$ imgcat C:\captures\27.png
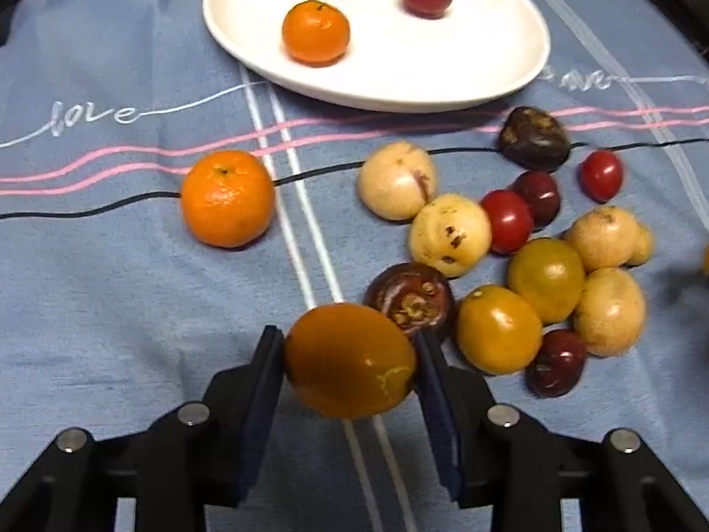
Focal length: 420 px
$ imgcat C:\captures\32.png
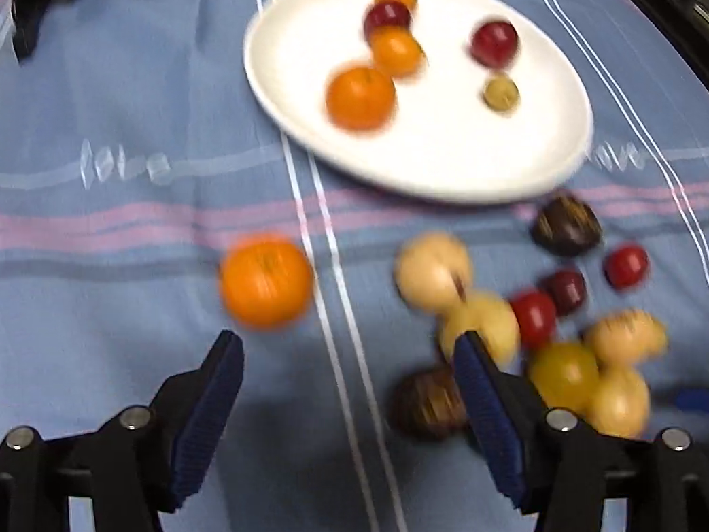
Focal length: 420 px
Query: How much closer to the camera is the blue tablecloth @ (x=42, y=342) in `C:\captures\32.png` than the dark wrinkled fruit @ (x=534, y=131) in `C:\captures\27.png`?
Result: 52mm.
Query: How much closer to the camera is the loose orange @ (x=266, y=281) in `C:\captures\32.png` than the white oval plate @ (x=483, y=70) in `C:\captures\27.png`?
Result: 91mm.
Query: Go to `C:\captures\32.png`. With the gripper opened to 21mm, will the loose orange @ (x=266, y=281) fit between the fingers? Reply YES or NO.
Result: NO.
